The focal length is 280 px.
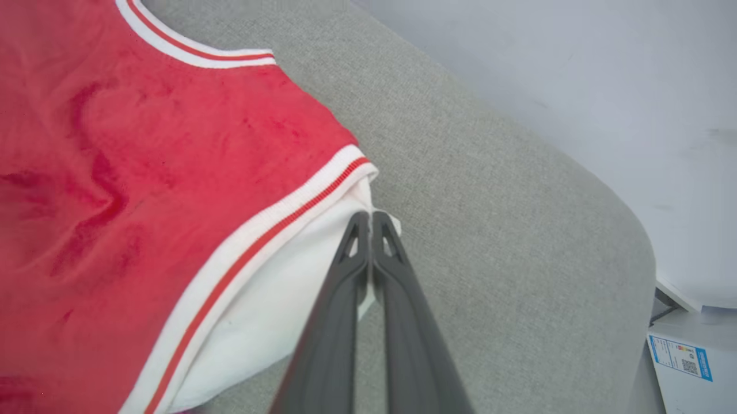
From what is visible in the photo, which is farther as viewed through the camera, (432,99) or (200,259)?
(432,99)

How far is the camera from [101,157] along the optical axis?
15.5 cm

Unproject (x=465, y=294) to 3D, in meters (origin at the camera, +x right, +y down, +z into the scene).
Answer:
(0.074, 0.067, 0.209)

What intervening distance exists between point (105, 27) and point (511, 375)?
0.374 metres

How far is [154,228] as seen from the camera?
0.485ft

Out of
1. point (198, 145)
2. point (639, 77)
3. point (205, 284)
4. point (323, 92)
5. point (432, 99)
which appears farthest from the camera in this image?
point (639, 77)

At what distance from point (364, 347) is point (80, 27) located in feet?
0.911

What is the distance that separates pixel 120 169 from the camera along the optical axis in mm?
155

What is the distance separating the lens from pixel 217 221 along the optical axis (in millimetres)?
151

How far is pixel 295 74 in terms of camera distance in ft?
0.697

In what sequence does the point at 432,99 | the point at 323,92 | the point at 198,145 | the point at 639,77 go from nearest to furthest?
1. the point at 198,145
2. the point at 323,92
3. the point at 432,99
4. the point at 639,77

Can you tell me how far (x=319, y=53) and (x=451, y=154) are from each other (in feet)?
0.443

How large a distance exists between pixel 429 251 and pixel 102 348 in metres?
0.196

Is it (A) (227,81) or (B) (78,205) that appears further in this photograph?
(A) (227,81)

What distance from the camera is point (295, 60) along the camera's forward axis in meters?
0.216

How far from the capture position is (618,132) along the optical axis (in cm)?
38.1

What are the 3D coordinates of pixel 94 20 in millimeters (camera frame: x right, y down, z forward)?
(-179, -121, 173)

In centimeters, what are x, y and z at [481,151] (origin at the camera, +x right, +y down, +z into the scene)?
(10.0, -4.6, 24.4)

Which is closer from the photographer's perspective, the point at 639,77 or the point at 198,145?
the point at 198,145

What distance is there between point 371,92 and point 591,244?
241 millimetres

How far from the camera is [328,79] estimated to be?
0.722 feet

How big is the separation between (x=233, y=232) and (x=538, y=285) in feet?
0.759

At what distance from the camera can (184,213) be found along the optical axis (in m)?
0.152
